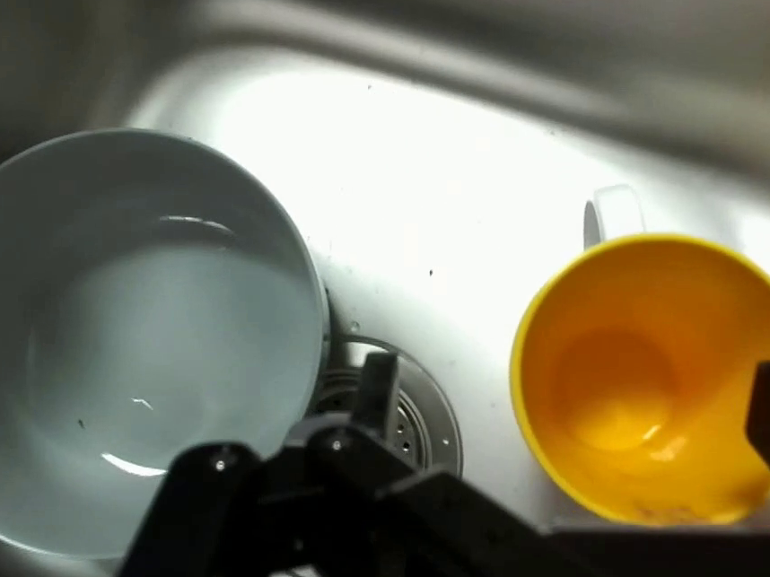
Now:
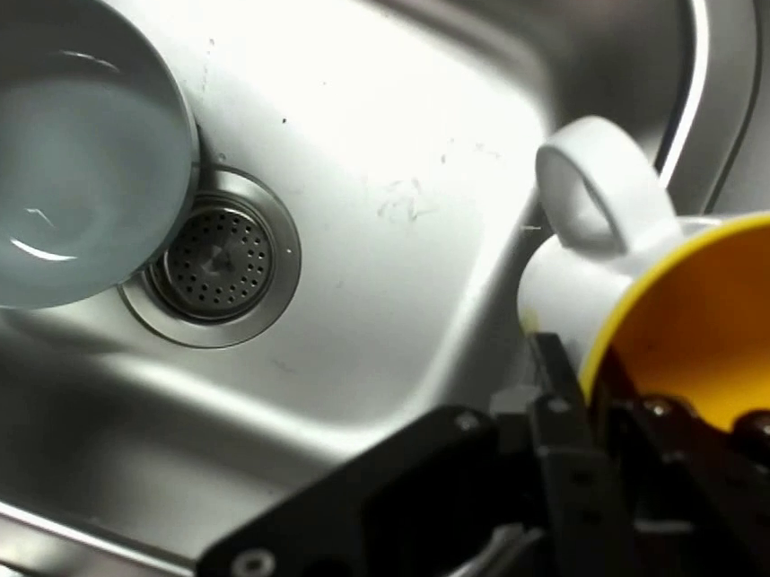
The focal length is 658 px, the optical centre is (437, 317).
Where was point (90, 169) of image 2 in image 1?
[196, 353]
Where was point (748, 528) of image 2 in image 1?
on the gripper
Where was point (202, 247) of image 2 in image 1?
hidden
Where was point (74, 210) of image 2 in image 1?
[177, 407]
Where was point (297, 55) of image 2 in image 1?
[443, 191]
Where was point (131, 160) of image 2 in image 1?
[245, 338]
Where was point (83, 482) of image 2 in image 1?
out of view
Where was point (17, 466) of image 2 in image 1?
out of view
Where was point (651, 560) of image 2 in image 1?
on the gripper
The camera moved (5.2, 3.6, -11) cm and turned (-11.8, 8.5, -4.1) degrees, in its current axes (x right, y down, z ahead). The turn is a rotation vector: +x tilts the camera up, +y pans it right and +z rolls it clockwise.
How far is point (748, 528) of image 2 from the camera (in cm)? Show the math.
Match in image 1: it moves with the camera, so can't triangulate
Depth ≈ 8.7 cm
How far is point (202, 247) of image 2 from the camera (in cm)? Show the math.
Match in image 1: hidden, so can't triangulate
Depth ≈ 43.3 cm
